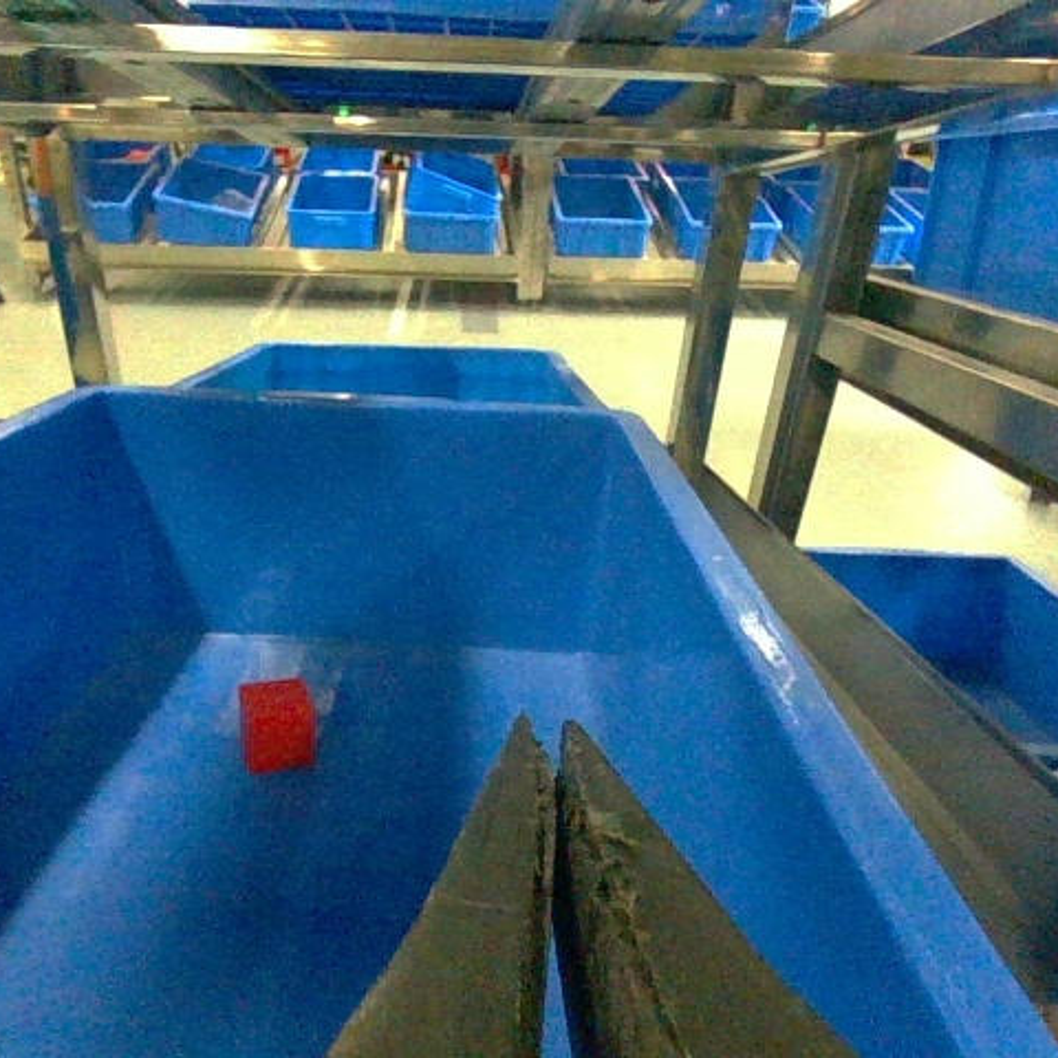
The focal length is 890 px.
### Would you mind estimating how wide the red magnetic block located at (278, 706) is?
3.9 centimetres

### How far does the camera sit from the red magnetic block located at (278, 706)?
46.7 centimetres

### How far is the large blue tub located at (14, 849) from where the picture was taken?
41.1 centimetres

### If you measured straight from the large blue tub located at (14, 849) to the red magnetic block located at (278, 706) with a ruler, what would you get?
13.8 centimetres

